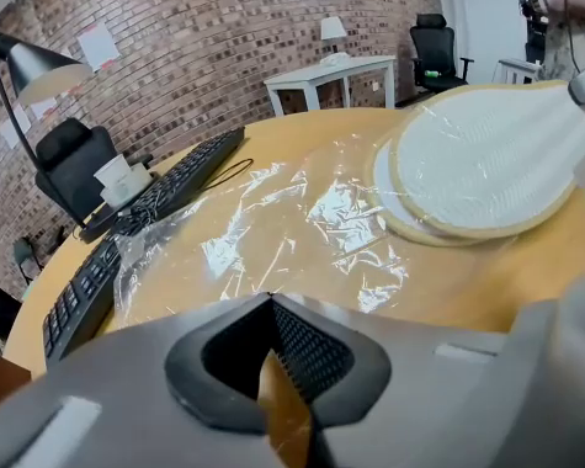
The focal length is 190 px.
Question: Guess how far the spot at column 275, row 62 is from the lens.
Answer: 42.2 inches

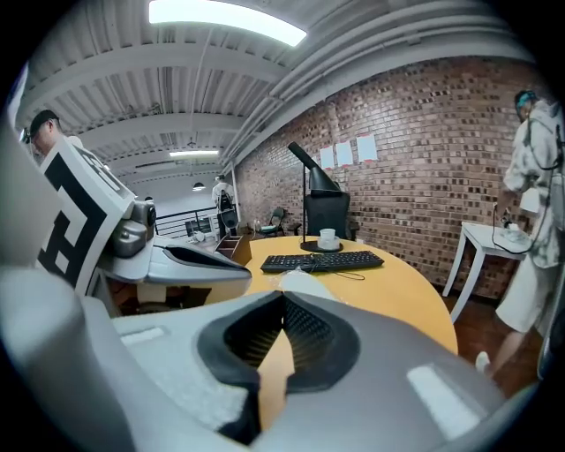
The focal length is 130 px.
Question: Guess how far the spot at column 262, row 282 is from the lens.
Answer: 16.6 inches

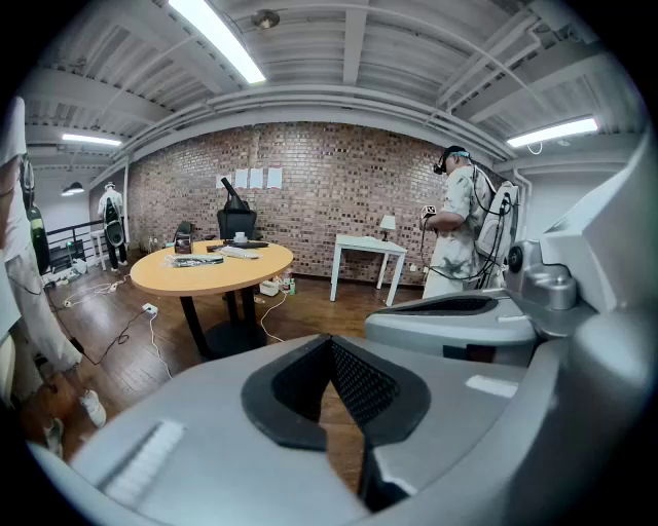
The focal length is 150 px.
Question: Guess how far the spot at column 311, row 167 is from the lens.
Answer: 79.4 inches

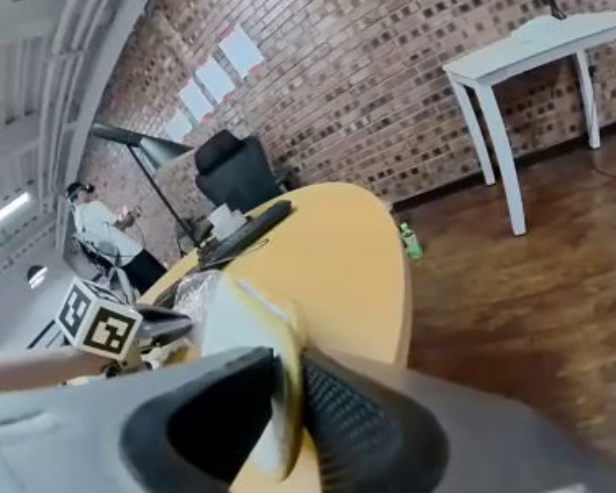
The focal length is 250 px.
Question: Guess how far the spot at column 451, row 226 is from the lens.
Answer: 52.0 inches

